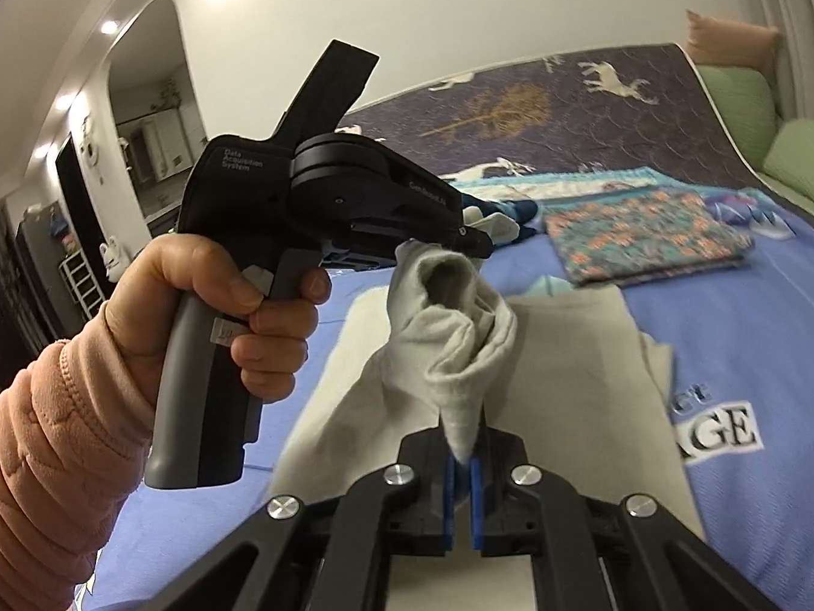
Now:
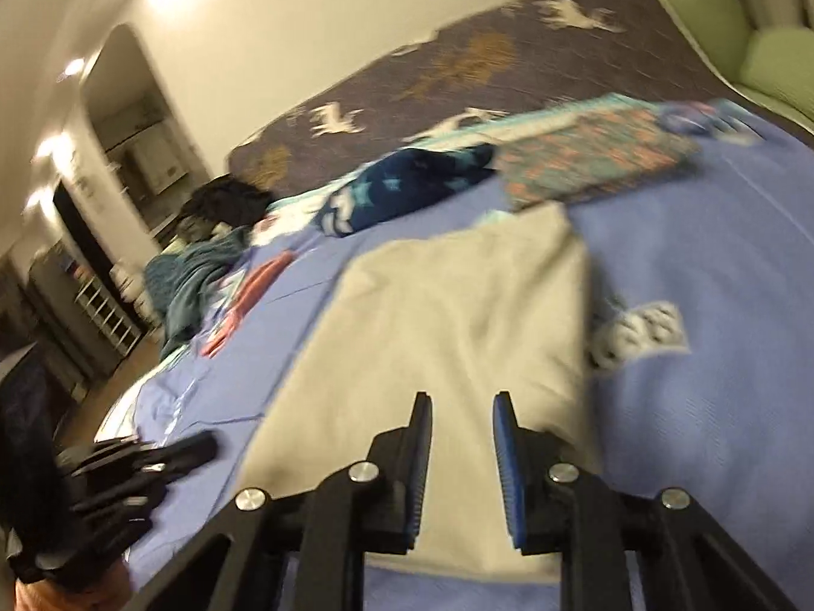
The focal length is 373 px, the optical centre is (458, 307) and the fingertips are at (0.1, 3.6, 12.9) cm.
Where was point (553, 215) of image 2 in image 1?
[622, 294]
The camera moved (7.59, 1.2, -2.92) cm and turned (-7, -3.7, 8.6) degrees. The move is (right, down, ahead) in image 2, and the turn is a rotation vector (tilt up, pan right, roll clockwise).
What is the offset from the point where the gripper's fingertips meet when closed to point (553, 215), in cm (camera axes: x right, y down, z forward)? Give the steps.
Same point in image 1: (622, 294)
Lens distortion: too large to triangulate
Estimated depth ≈ 32.8 cm
Right of the camera ≈ 8.8 cm
Down from the camera ≈ -8.5 cm
From the fingertips = (right, down, depth) − fingertips = (8.8, -8.5, 32.8) − (0.1, 3.6, 12.9) = (8.7, -12.1, 19.9) cm
Would closing now pinch that exact spot? no
